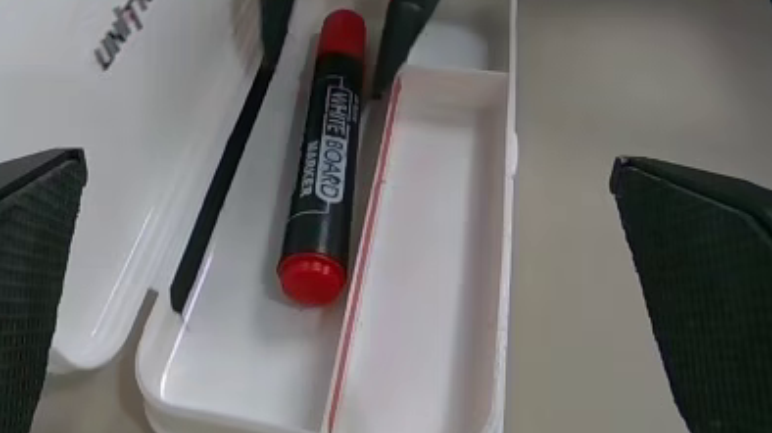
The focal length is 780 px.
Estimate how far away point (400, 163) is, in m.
0.25
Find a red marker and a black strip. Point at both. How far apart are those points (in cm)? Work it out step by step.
Red marker: at (320, 224), depth ≈ 21.8 cm
Black strip: at (189, 269), depth ≈ 22.2 cm
Gap in the image plane ≈ 4.0 cm
Depth gap = 22.2 − 21.8 = 0.4 cm
Total distance = √(gap in the image plane² + depth gap²) = √(4.0² + 0.4²) = 4.0 cm
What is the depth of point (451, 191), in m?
0.24
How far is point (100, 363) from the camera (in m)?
0.20
